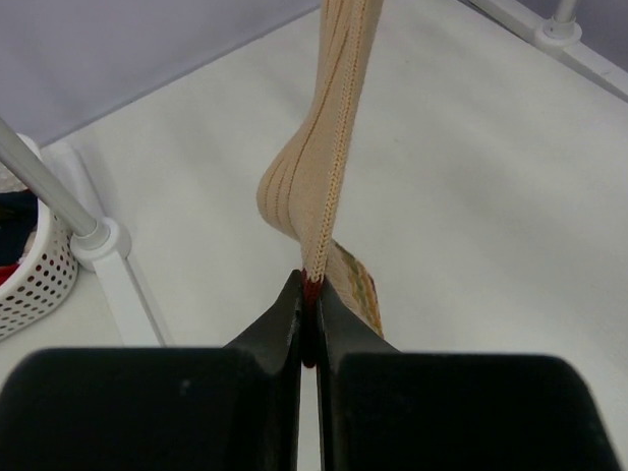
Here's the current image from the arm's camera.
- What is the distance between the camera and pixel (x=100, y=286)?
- Looking through the camera, pixel (x=100, y=286) is about 17.3 in away.
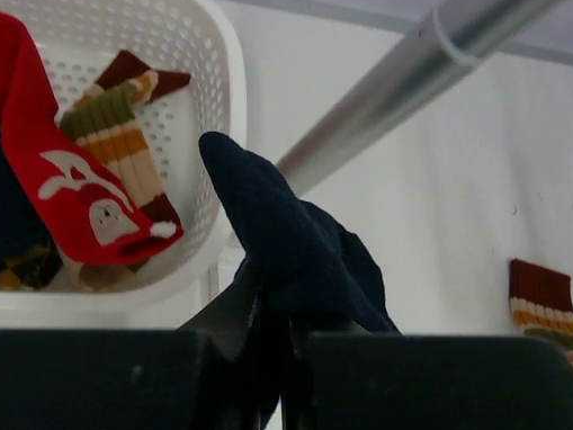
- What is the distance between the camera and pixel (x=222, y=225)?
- Looking through the camera, pixel (x=222, y=225) is about 10.5 in away.
